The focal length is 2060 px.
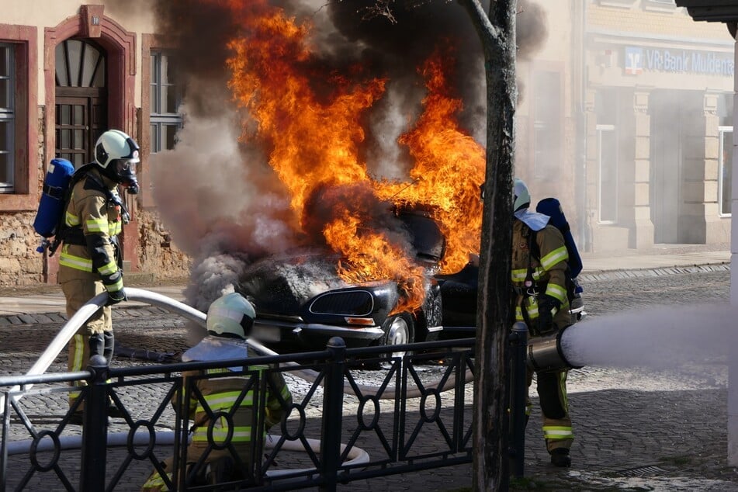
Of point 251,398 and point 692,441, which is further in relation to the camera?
point 692,441

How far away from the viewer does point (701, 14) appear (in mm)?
11103

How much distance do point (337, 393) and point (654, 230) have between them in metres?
31.8

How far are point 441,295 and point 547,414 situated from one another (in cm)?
528

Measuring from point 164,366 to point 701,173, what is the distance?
34.3 metres

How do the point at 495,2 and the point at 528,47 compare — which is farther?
the point at 528,47

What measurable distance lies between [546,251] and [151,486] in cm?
410

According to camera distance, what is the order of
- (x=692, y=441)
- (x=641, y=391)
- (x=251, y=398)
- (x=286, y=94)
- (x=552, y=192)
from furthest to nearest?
(x=552, y=192), (x=286, y=94), (x=641, y=391), (x=692, y=441), (x=251, y=398)

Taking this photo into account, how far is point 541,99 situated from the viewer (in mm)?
37316

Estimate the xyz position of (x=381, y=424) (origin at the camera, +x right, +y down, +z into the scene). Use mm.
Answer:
(60, 868, 9999)

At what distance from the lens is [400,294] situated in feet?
54.4

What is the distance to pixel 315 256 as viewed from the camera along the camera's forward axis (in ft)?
55.2

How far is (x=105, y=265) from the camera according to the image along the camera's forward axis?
13082 millimetres

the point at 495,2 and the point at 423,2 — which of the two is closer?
the point at 495,2

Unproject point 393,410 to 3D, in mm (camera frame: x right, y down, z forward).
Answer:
(119, 819, 10228)

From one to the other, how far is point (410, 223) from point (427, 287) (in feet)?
2.93

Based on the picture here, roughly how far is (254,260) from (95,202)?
13.5 feet

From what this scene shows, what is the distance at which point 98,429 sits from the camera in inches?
320

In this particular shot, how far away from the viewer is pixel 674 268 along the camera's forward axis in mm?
33502

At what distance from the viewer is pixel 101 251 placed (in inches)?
517

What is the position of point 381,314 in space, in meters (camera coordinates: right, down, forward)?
(0.10, 0.54, 16.20)

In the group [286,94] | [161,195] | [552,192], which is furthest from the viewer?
[552,192]

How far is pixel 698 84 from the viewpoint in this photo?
42577 mm
